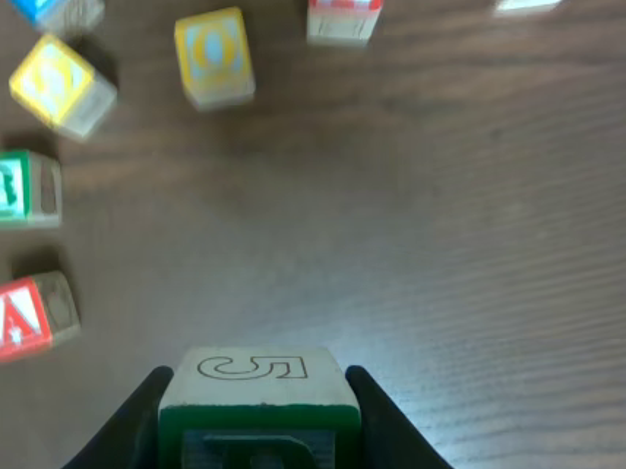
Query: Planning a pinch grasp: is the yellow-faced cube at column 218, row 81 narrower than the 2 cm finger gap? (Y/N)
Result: N.
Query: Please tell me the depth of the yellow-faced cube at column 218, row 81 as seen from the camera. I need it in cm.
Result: 20.6 cm.
